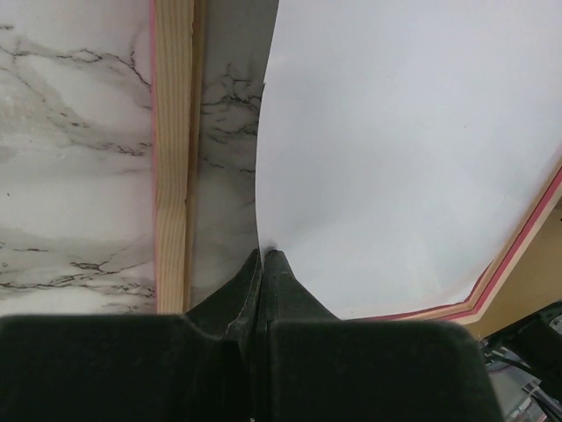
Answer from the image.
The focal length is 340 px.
Query: In terms of distance from the camera, by what margin does the point at (x=457, y=152) exceed the point at (x=313, y=39), in m? Roughly is fine. Digits only.
Result: 0.08
Query: How far off is the point at (x=208, y=102) from whoever took this picture, in m? Roughly is fine. Digits only.
Result: 0.16
Query: What's the depth of the point at (x=140, y=305) in this frame, in m? Roughly is fine. Digits only.
Result: 0.22
Query: Looking at this photo, what's the depth of the point at (x=77, y=285), in m? Roughly is fine. Digits only.
Result: 0.19
